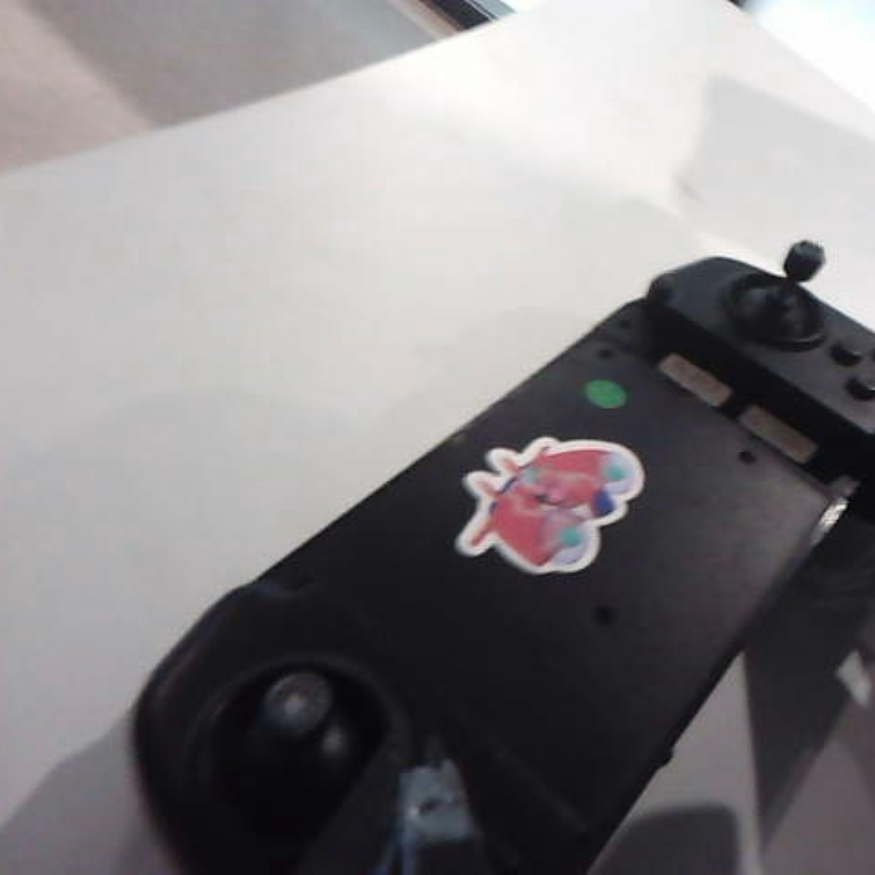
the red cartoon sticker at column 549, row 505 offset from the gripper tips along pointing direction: 0.092 meters
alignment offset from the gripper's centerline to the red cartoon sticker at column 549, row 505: right by 0.022 meters; down by 0.025 meters
